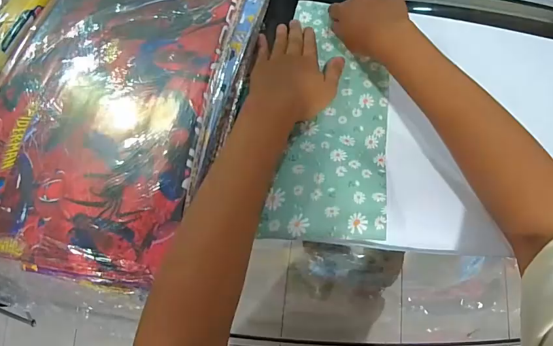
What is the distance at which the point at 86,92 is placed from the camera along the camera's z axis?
397 millimetres

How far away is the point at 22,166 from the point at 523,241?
0.458 metres

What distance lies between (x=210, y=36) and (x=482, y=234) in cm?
33.8

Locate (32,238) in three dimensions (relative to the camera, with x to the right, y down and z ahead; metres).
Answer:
(-0.227, 0.057, 0.316)

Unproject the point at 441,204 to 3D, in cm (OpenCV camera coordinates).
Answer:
(14.2, 2.7, 32.6)

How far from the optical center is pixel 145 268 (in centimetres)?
29.6

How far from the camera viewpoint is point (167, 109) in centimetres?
36.8

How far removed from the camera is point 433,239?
31.1 centimetres

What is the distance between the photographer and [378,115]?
38.2cm

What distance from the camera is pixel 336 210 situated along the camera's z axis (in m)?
0.313

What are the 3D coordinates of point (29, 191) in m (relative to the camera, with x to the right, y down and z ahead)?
(-0.247, 0.017, 0.343)

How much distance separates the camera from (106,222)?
31.9 centimetres

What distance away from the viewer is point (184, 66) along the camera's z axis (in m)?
0.396

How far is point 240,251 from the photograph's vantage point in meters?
0.282
